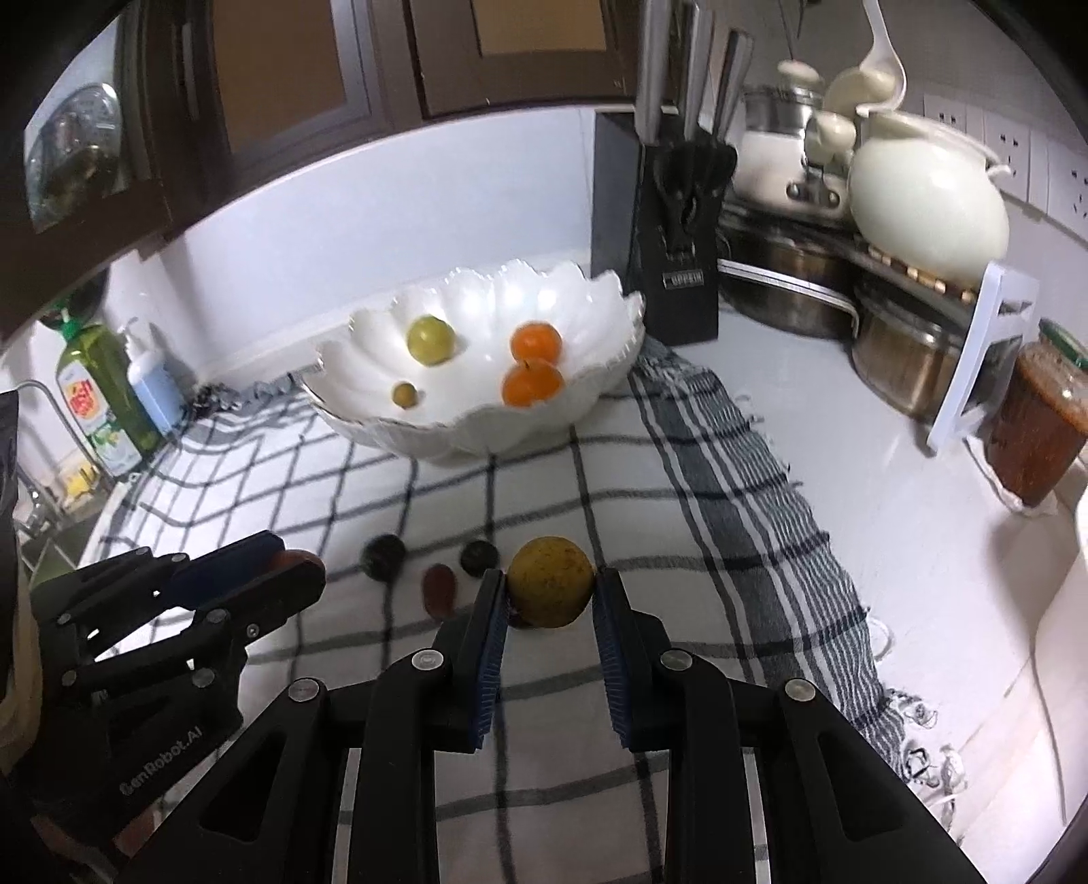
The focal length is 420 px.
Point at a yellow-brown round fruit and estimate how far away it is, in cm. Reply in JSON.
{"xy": [551, 582], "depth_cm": 11.4}
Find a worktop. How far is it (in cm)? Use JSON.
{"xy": [851, 422], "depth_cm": 28.2}
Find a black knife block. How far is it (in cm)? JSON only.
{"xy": [674, 259], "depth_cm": 32.9}
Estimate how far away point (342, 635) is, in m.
0.20
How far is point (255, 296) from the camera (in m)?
0.40
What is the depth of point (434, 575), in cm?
21.6
